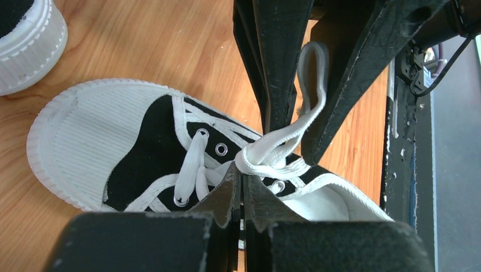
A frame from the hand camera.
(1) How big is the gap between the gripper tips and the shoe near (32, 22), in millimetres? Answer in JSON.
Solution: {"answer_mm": 131}
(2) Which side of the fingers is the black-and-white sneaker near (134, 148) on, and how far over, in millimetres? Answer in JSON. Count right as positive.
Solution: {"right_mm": -61}
